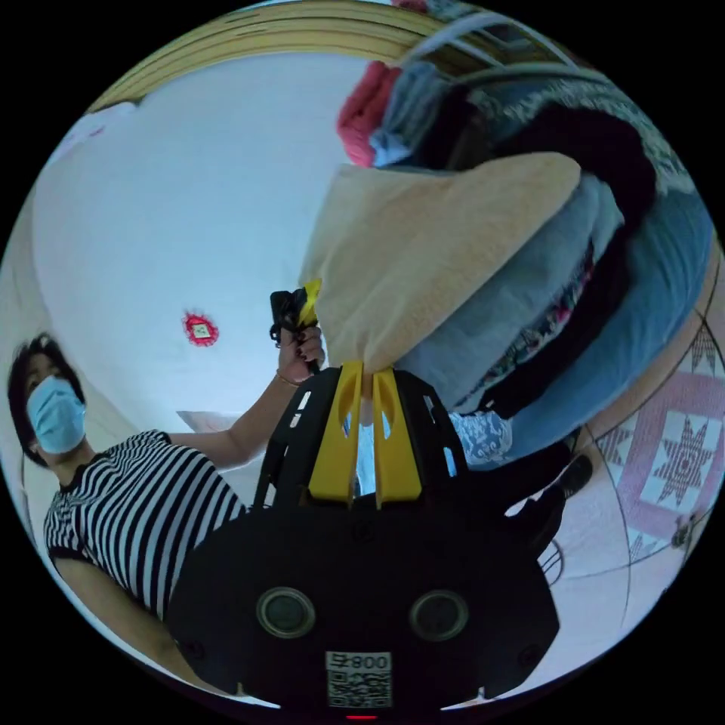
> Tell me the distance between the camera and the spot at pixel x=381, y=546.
4.1 cm
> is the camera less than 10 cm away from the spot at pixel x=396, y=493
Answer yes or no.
yes
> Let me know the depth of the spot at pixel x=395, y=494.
6.0 cm
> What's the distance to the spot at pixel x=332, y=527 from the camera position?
4.5 cm
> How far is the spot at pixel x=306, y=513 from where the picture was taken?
4.8 cm
